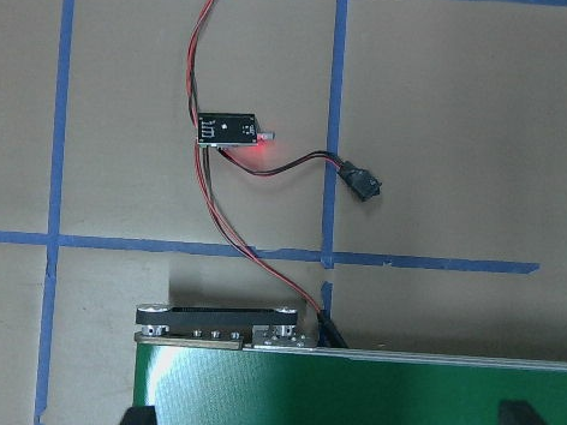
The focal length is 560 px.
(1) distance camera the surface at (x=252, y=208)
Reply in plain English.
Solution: From where the picture was taken, the surface at (x=252, y=208) is about 48.9 centimetres away.
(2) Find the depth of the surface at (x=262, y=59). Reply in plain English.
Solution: From where the picture was taken, the surface at (x=262, y=59) is about 49.3 centimetres away.
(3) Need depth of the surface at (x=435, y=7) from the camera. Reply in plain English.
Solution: The surface at (x=435, y=7) sits 49.6 centimetres from the camera.
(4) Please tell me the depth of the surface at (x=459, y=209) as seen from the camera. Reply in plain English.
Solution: Measured from the camera, the surface at (x=459, y=209) is 49.1 centimetres away.
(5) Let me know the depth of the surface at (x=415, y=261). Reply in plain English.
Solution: The camera sees the surface at (x=415, y=261) at a depth of 48.9 centimetres.
